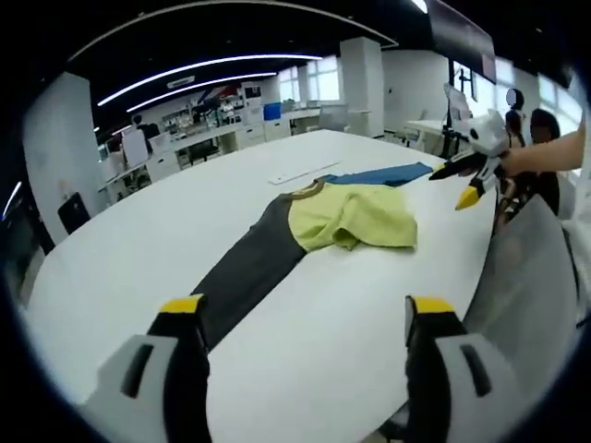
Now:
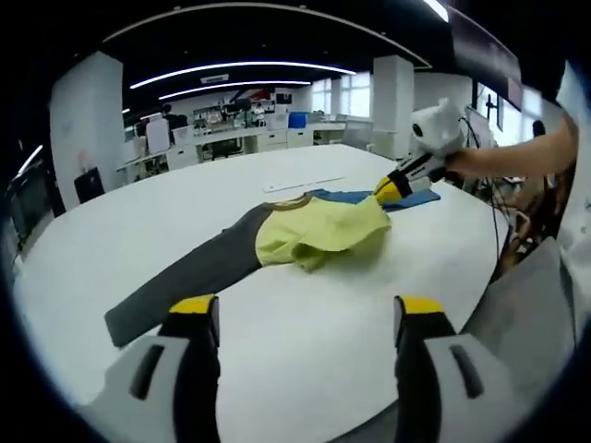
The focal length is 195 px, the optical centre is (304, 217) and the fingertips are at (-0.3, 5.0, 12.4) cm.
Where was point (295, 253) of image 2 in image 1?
[335, 236]
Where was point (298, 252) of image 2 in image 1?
[337, 234]
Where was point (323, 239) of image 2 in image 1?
[357, 219]
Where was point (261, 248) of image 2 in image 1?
[300, 236]
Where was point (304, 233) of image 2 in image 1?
[337, 216]
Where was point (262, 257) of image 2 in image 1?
[305, 243]
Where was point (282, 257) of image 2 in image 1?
[325, 240]
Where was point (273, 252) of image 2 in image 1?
[316, 237]
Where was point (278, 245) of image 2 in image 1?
[318, 229]
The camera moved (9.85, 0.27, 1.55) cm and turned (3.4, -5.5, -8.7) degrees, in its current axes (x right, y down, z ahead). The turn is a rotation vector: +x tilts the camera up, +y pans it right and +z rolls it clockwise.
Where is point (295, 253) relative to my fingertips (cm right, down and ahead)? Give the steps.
Match in image 1: (335, 236)
Lens distortion: small
Corrected for the turn = (335, 236) rotated by (-3.4, 5.5, 8.7) degrees = (351, 254)
Parallax in x = 351 - 295 = 56 px
Pixels from centre = 351 - 304 = 47 px
Depth = (focal length * move right - pixels from centre * move ahead) / parallax = (195 * 9.85 - 47 * 1.55) / 56 = (1920.75 - 72.85) / 56 = 1847.9 / 56 = 33.0 cm
Right of the camera ≈ -1.6 cm
Down from the camera ≈ 6.3 cm
From the fingertips = (right, down, depth) - fingertips = (-1.6, 6.3, 33.0) - (-0.3, 5.0, 12.4) = (-1.3, 1.3, 20.6) cm
Would closing now pinch that exact spot? no
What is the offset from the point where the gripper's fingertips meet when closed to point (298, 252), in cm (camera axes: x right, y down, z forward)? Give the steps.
Match in image 1: (337, 234)
Lens distortion: small
Corrected for the turn = (337, 234) rotated by (-3.4, 5.5, 8.7) degrees = (353, 253)
Parallax in x = 353 - 298 = 55 px
Pixels from centre = 353 - 304 = 49 px
Depth = (focal length * move right - pixels from centre * move ahead) / parallax = (195 * 9.85 - 49 * 1.55) / 55 = (1920.75 - 75.95) / 55 = 1844.8 / 55 = 33.5 cm
Right of the camera = (x - centre x) * depth / focal length = (298 - 304) * 33.5 / 195 = -1.0 cm
Down from the camera = (y - centre y) * depth / focal length = (252 - 217) * 33.5 / 195 = 6.0 cm
From the fingertips = (right, down, depth) - fingertips = (-1.0, 6.0, 33.5) - (-0.3, 5.0, 12.4) = (-0.7, 1.0, 21.1) cm
Would closing now pinch that exact spot? no
